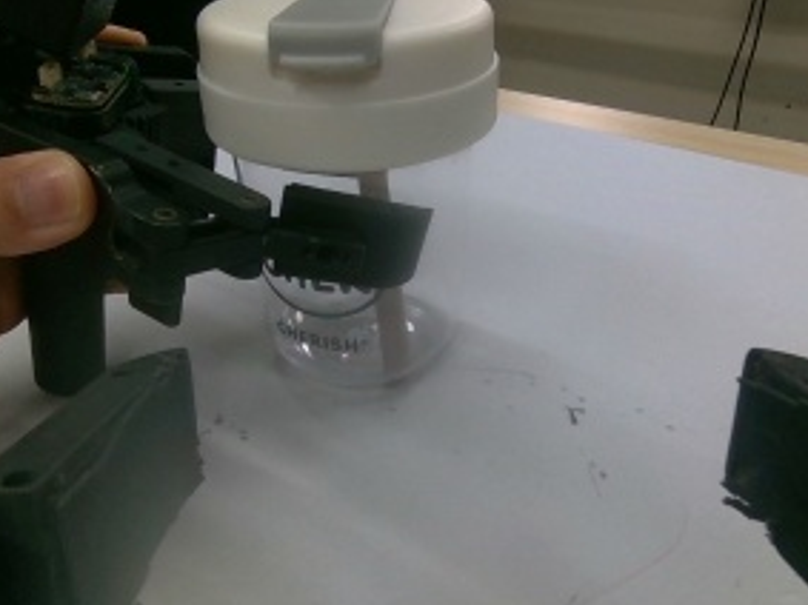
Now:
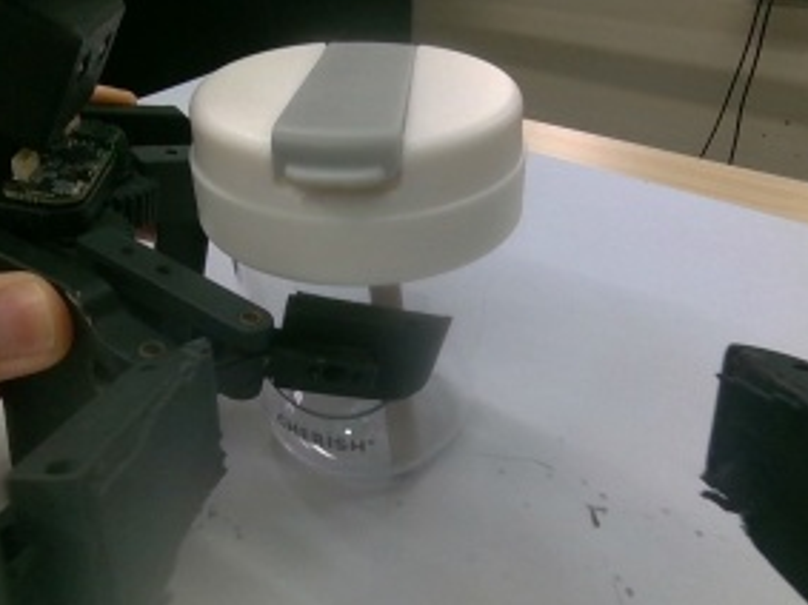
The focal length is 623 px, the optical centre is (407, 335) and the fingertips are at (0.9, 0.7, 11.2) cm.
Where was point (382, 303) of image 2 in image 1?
[370, 194]
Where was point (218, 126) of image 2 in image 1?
[221, 31]
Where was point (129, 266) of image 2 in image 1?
[144, 159]
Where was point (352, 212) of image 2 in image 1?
[339, 99]
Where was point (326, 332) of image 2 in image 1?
[319, 217]
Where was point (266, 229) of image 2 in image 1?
[264, 119]
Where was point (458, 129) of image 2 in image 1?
[433, 28]
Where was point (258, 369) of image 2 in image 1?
[257, 246]
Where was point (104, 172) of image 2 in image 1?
[119, 89]
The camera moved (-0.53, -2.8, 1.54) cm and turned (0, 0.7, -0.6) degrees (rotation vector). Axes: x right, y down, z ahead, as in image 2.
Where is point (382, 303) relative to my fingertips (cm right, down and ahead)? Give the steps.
In image 1: (370, 194)
Lens distortion: small
Without the rotation = (370, 194) rotated by (0, -0.7, 0.6) degrees = (364, 193)
Shift in y = 193 - 303 = -110 px
Pixels from centre = 193 - 335 = -142 px
Depth = (focal length * move down - pixels from centre * move ahead) / shift = (623 * (-2.8) - (-142) * 1.54) / (-110) = (-1744.4 - (-218.68)) / (-110) = -1525.72 / (-110) = 13.9 cm
Right of the camera = (x - centre x) * depth / focal length = (382 - 407) * 13.9 / 623 = -0.6 cm
Down from the camera = (y - centre y) * depth / focal length = (303 - 335) * 13.9 / 623 = -0.7 cm
From the fingertips = (right, down, depth) - fingertips = (-0.6, -0.7, 13.9) - (0.9, 0.7, 11.2) = (-1.5, -1.4, 2.7) cm
If I closed now, would that point be between the fingertips? no
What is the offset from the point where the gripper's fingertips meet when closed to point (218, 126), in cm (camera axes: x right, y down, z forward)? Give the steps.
In image 1: (221, 31)
Lens distortion: small
Without the rotation = (221, 31) rotated by (0, -0.7, 0.6) degrees = (216, 28)
Shift in y = 28 - 126 = -98 px
Pixels from centre = 28 - 335 = -307 px
Depth = (focal length * move down - pixels from centre * move ahead) / shift = (623 * (-2.8) - (-307) * 1.54) / (-98) = (-1744.4 - (-472.78)) / (-98) = -1271.62 / (-98) = 13.0 cm
Right of the camera = (x - centre x) * depth / focal length = (218 - 407) * 13.0 / 623 = -3.9 cm
Down from the camera = (y - centre y) * depth / focal length = (126 - 335) * 13.0 / 623 = -4.4 cm
From the fingertips = (right, down, depth) - fingertips = (-3.9, -4.4, 13.0) - (0.9, 0.7, 11.2) = (-4.8, -5.1, 1.8) cm
If I closed now, would that point be between the fingertips? no
